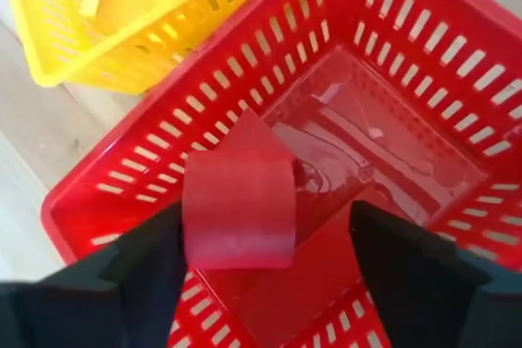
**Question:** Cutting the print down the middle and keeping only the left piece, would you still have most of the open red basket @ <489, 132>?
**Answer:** No

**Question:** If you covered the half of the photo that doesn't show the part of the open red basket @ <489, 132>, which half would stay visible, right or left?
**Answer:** Right

